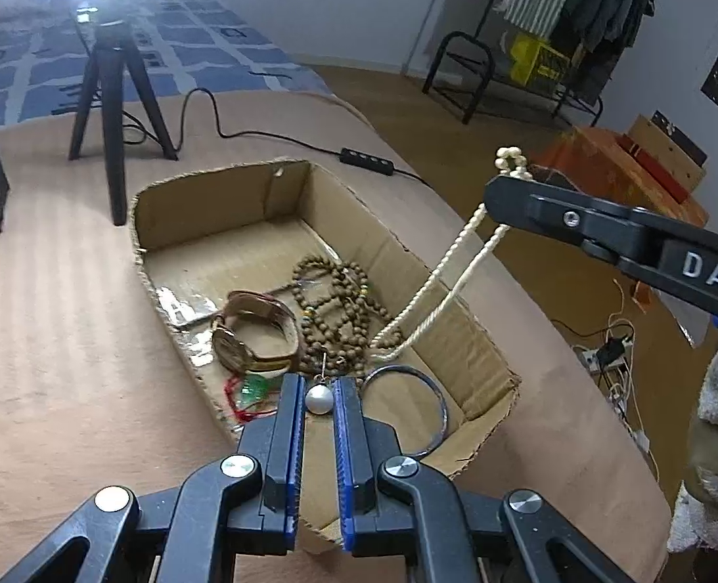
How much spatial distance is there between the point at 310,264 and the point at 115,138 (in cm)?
20.3

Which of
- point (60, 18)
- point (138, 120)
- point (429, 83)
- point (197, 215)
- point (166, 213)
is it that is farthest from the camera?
point (429, 83)

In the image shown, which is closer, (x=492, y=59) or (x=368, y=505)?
(x=368, y=505)

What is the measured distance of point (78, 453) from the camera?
18.2 cm

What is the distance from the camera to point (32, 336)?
0.213 meters

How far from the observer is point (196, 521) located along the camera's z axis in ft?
0.197

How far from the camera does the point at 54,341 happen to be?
21.9 centimetres

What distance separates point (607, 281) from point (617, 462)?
3.703ft

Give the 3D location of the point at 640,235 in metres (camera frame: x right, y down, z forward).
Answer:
(0.073, -0.014, 0.086)

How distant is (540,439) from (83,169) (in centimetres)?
50.7

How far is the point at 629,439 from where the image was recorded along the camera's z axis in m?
0.343

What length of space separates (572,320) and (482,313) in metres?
0.788

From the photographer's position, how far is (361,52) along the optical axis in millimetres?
1745

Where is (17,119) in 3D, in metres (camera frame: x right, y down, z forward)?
(-0.461, -0.239, 0.368)

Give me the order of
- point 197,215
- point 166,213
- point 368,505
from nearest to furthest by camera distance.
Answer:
point 368,505, point 166,213, point 197,215

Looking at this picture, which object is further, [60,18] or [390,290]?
[60,18]

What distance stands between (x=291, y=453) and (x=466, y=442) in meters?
0.179

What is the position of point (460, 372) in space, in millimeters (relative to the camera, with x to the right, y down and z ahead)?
(75, 59, 287)

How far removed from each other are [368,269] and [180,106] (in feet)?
1.186

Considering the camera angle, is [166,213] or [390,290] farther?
[390,290]

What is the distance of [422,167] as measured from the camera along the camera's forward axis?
1.282 m

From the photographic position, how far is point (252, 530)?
6.5cm

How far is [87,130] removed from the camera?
37.7cm
